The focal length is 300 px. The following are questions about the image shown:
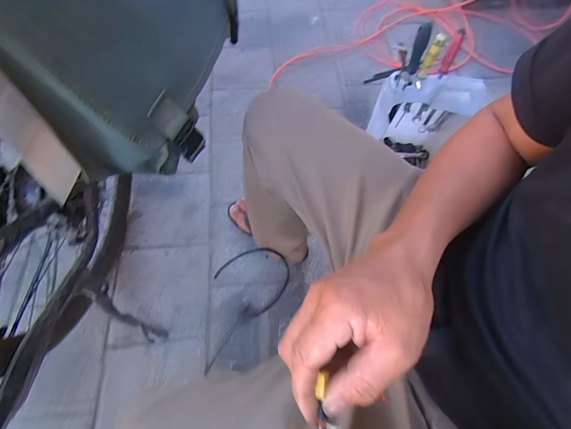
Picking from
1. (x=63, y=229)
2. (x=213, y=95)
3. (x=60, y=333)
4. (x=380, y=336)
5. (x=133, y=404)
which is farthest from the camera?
(x=213, y=95)

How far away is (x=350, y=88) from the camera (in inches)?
49.90

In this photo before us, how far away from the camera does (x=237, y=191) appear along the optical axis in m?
0.938

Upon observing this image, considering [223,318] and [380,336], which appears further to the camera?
[223,318]

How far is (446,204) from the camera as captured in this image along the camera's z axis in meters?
0.287

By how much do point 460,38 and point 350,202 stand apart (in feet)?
1.954

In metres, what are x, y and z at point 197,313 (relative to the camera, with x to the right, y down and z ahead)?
(-0.227, 0.253, 0.776)

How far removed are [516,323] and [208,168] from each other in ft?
2.953

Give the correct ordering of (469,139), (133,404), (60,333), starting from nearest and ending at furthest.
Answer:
(469,139) < (60,333) < (133,404)

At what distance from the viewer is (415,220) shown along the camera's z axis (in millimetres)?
275

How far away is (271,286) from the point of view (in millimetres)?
802

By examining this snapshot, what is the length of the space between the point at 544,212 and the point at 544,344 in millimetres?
97

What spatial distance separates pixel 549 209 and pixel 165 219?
2.872ft

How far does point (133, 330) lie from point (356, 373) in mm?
717

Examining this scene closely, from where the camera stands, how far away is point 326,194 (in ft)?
1.418

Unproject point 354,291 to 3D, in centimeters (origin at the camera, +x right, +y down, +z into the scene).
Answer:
(4.9, 5.4, 21.3)

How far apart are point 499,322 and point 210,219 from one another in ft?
2.462

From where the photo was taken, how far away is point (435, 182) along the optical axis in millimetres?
308

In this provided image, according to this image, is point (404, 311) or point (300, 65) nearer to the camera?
point (404, 311)

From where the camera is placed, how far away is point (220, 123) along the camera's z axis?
1.074m

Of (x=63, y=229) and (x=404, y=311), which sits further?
(x=63, y=229)

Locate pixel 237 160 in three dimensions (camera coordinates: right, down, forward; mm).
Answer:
(-158, -176, 993)

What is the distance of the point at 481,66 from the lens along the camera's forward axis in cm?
152.3
